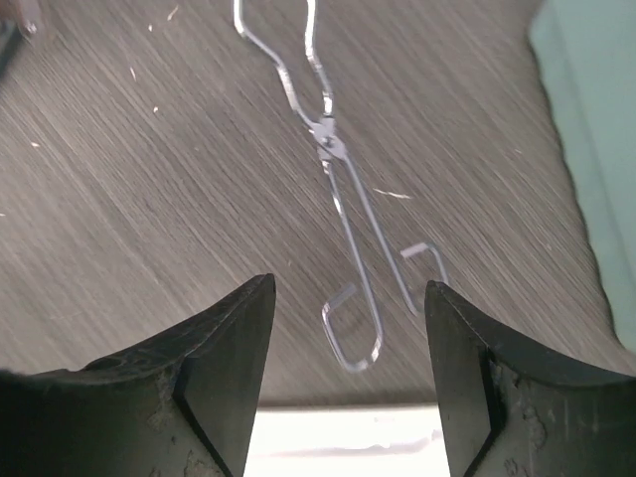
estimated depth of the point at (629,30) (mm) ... 198
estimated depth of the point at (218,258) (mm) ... 268
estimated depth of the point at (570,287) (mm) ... 275
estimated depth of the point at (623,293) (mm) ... 248
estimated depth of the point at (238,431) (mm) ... 111
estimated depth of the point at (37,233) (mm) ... 266
